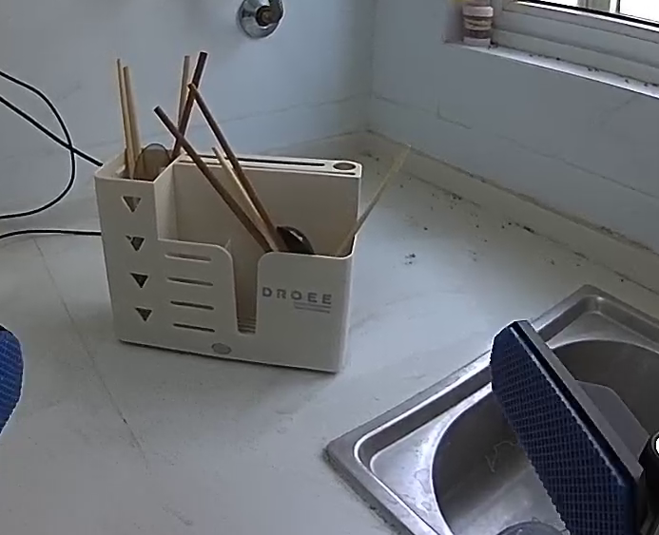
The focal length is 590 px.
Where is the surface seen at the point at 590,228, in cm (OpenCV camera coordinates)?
(33.0, -3.8, 68.8)

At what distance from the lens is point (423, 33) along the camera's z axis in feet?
2.66

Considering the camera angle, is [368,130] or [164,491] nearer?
[164,491]

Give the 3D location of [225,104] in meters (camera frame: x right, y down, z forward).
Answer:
(-0.145, -0.229, 0.791)

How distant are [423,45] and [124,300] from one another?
1.917 feet

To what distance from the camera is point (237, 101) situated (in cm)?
80.2

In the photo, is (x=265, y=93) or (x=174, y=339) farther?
(x=265, y=93)

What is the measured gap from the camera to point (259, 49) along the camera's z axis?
0.78 m

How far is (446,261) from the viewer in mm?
687

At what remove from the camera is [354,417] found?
46.5cm

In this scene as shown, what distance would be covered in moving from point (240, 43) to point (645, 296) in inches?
24.63

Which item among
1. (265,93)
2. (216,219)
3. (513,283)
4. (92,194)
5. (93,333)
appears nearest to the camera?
(216,219)

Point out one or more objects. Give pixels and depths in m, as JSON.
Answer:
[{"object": "cream utensil holder", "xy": [229, 280], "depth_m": 0.469}]

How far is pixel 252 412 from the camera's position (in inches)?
18.29

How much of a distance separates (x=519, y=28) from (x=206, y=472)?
2.282ft

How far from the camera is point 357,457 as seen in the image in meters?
0.42

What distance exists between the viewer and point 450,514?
1.734 feet

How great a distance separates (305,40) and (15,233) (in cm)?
50.0
